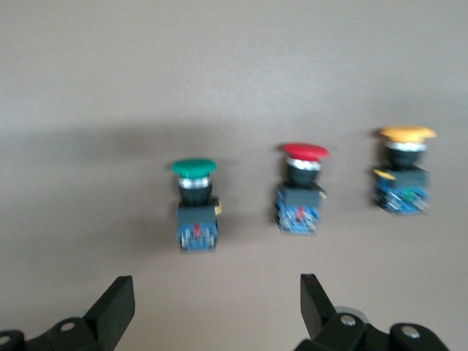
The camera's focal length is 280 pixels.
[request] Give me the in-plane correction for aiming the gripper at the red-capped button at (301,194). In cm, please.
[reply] 6.9cm to the right; 3.5cm up
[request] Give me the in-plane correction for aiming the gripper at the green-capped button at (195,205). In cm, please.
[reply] 2.3cm to the left; 2.5cm up
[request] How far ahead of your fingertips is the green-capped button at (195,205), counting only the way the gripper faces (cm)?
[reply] 8.7cm
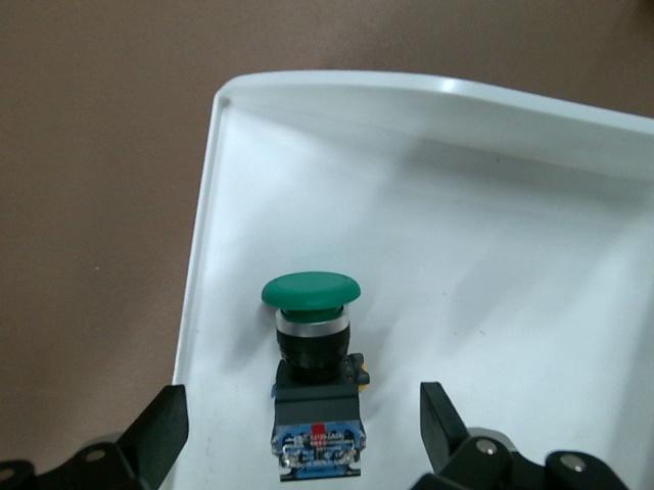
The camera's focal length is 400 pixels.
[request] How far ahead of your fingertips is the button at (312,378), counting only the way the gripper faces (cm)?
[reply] 3.0cm
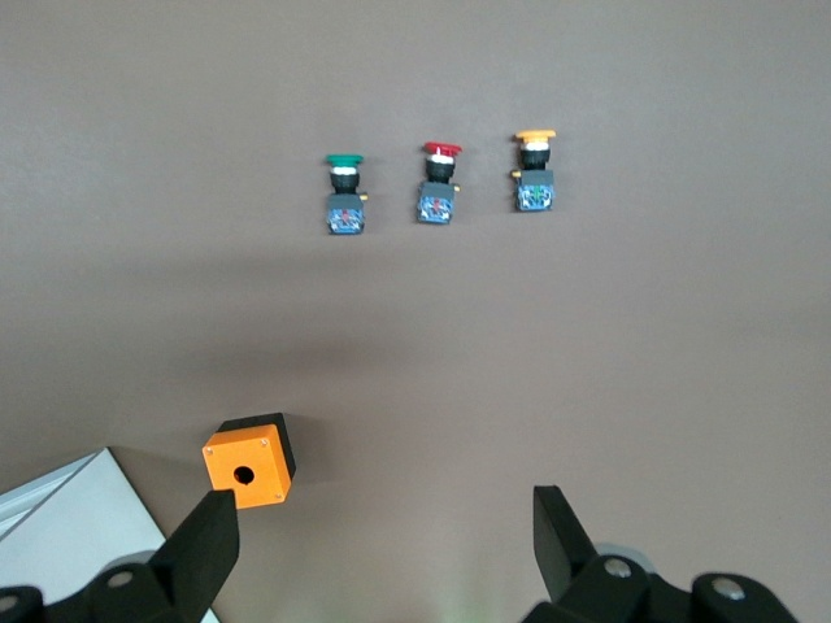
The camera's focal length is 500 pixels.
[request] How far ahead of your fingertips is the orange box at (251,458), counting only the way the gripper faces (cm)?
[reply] 35.0cm
